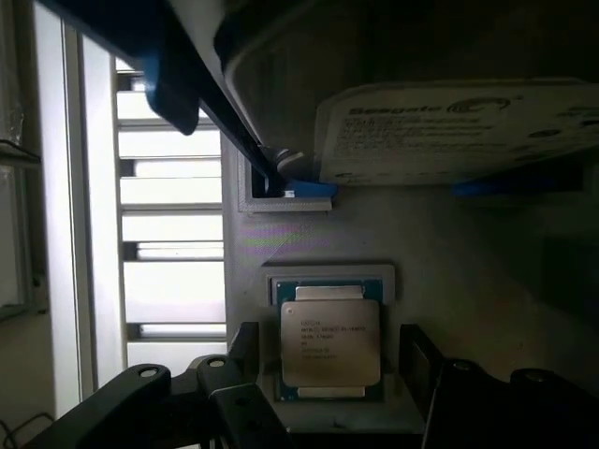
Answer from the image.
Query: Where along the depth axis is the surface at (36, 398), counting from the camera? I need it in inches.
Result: 42.0 in.
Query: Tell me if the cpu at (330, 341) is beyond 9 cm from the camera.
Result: Yes.
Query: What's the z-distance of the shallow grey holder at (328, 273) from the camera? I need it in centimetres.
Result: 16.0 cm.
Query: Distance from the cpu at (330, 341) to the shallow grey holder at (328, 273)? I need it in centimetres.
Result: 2.9 cm.
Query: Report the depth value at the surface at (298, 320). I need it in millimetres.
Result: 157 mm.
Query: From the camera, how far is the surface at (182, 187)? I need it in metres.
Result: 0.176 m.
